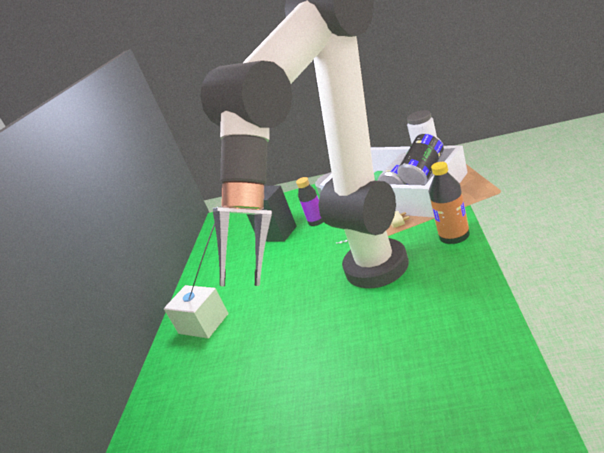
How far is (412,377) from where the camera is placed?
31.13 inches

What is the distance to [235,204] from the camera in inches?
30.69

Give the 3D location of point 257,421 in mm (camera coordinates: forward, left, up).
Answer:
(816, 71, -312)

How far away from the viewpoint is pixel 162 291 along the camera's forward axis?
118.4 centimetres

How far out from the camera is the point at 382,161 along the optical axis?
4.544ft

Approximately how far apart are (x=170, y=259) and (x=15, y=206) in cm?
48.4

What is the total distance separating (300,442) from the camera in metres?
0.757

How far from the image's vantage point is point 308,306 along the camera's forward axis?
1.023 meters

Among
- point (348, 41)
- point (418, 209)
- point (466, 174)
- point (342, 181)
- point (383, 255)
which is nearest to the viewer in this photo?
point (348, 41)

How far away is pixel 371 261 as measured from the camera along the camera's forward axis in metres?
0.999

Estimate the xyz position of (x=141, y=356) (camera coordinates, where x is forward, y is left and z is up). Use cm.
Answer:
(103.7, 32.6, -26.5)

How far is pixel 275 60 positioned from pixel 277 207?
49.8 cm

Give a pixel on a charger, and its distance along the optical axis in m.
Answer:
(399, 219), 1.149 m

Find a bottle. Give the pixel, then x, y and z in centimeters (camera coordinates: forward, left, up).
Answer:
(448, 205), at (99.4, -28.5, 4.1)

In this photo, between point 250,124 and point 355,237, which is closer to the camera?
point 250,124

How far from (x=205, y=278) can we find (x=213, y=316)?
20.9 centimetres

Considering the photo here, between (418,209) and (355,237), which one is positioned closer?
(355,237)

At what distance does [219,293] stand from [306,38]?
0.612m

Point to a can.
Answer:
(420,159)

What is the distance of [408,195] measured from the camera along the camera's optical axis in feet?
3.778
